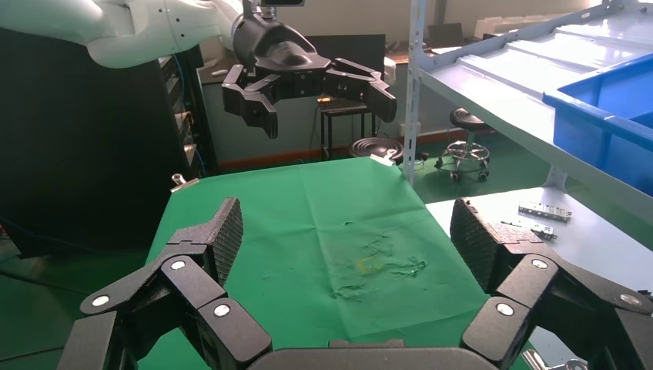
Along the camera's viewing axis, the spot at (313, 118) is 8.9 ft out.
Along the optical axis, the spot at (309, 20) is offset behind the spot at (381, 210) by 5.7 ft.
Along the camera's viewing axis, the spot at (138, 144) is 5.7 ft out.
